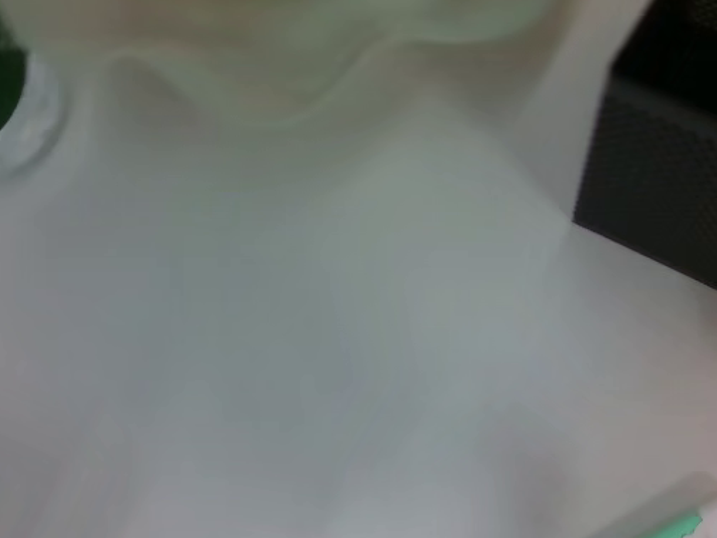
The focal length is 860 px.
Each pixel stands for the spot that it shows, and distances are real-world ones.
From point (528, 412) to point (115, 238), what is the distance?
0.489 ft

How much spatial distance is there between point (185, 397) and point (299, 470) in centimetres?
4.5

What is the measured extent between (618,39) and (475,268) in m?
0.086

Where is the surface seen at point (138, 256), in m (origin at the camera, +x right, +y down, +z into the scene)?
(-0.075, -0.004, 0.293)

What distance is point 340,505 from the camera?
0.262 m

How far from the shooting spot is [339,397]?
26.9cm

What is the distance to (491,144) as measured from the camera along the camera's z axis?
10.88 inches

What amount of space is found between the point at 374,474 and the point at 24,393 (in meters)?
0.124

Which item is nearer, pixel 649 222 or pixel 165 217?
pixel 649 222

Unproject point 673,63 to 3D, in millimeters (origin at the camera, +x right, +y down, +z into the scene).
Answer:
(94, -61, 260)

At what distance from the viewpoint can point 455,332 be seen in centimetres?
26.6

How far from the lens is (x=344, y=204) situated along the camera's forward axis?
28.2cm

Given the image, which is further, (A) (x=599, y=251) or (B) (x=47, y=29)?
(B) (x=47, y=29)

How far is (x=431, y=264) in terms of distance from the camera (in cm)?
27.2

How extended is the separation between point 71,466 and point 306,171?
0.124 m

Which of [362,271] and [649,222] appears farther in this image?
[362,271]

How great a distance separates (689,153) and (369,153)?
12.6 centimetres

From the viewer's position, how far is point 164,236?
0.292 meters

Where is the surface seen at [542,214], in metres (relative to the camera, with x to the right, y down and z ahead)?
(0.057, -0.017, 0.268)

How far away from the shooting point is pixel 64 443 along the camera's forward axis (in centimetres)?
28.4

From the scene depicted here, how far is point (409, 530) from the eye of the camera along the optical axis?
0.843ft
